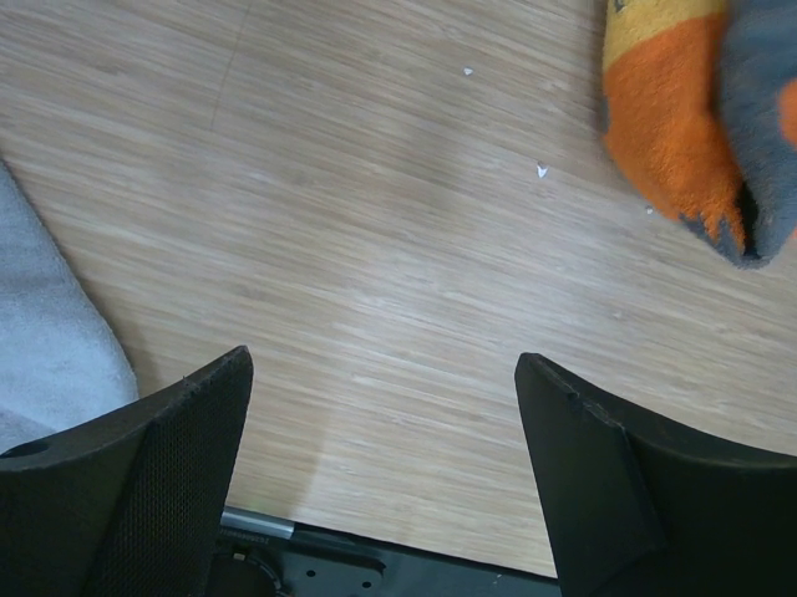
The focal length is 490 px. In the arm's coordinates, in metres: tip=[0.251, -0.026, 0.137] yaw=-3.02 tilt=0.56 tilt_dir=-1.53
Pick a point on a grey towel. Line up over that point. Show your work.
Grey towel: at (65, 370)
Going straight down, the gripper lands at: (379, 262)
Offset right in the picture ~ -0.172 m
Offset up in the picture ~ -0.054 m
Picture right, in the arm's axes = (cos(yaw), sin(yaw)) = (cos(-3.02), sin(-3.02)) = (-0.993, -0.121)
Picture up, in the arm's axes = (-sin(yaw), cos(yaw)) = (0.121, -0.993)
Move = offset right * picture right + offset up * picture up = -0.172 * (-0.993, -0.121) + (-0.054) * (0.121, -0.993) = (0.164, 0.074) m
New position = tip + move = (0.251, -0.026) + (0.164, 0.074) = (0.415, 0.048) m
Length of the move = sqrt(0.164**2 + 0.074**2) = 0.180 m
Lined up to begin with (within 0.02 m)? 0.180 >= 0.02, so no
